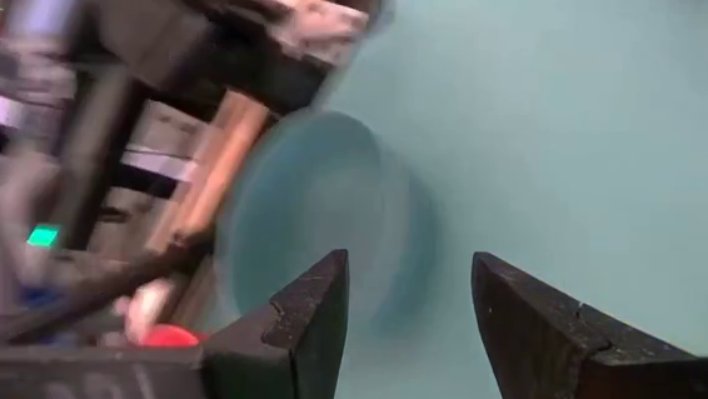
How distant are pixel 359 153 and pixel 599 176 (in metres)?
0.16

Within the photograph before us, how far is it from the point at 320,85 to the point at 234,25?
0.299 feet

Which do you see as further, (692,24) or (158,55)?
(158,55)

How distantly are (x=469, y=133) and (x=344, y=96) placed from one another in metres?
0.14

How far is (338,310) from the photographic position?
0.300 ft

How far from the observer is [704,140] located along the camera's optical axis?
0.18 metres

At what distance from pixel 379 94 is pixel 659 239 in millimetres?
218

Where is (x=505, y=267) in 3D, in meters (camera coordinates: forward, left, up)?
(0.090, -0.034, -0.015)

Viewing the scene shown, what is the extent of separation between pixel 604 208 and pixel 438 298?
0.349 ft

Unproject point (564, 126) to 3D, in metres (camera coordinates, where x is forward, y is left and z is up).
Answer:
(0.224, -0.120, 0.041)

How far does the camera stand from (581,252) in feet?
0.66

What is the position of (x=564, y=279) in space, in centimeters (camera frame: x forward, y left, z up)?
(20.4, -10.9, -4.1)

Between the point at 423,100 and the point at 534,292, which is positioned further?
the point at 423,100

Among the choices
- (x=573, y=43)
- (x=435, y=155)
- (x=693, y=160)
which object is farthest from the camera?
(x=435, y=155)

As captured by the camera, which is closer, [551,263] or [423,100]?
[551,263]

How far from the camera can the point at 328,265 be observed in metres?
0.09

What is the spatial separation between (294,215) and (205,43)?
0.14 meters

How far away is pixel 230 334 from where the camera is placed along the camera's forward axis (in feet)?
0.21

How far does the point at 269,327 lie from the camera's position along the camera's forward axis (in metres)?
0.07

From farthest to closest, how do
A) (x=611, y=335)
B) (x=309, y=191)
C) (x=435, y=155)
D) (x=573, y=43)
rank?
1. (x=309, y=191)
2. (x=435, y=155)
3. (x=573, y=43)
4. (x=611, y=335)

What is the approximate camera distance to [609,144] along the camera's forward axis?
207mm

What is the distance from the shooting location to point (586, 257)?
0.656 ft

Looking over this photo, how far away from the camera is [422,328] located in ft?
0.82
